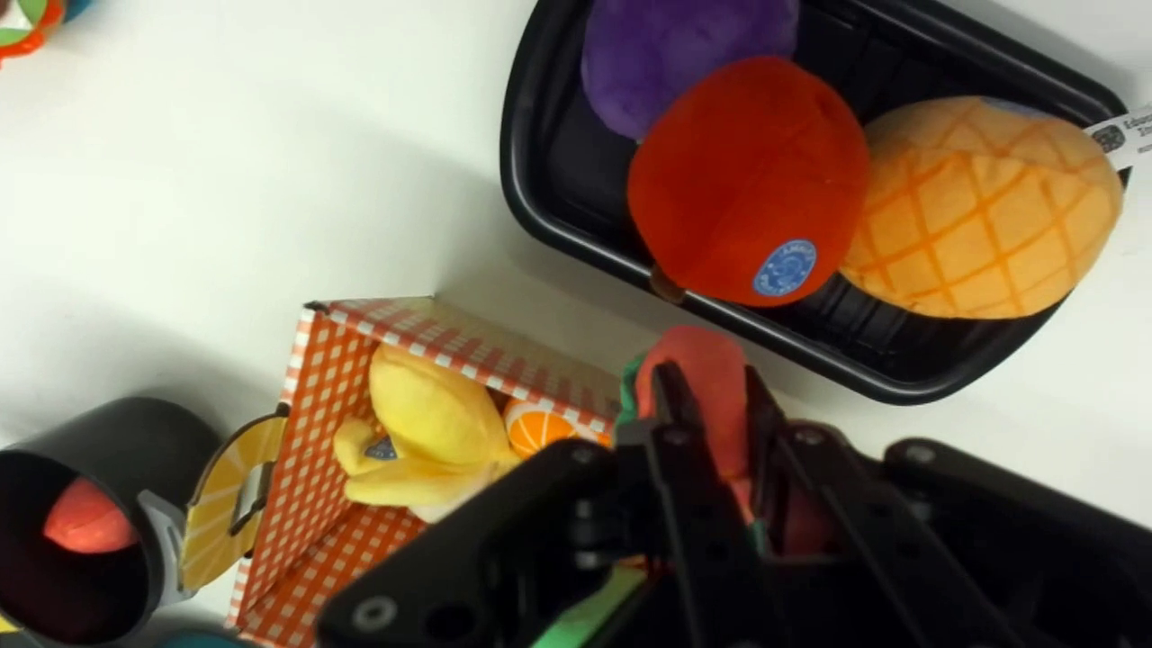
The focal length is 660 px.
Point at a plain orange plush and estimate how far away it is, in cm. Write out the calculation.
Pixel: (750, 165)
Edge pixels: (687, 289), (819, 79)
Span in pixels = sqrt((819 - 687)**2 + (289 - 79)**2) = 248 px
Physical span ~ 7.6 cm
Distance from the camera = focal length * physical span / span in pixels = 660 * 7.6 / 248 = 20.2 cm
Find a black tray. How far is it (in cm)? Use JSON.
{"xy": [902, 52], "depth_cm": 27.5}
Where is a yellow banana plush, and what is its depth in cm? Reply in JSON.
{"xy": [434, 408], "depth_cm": 28.5}
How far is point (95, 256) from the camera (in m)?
0.362
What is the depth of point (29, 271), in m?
0.370
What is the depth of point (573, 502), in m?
0.111
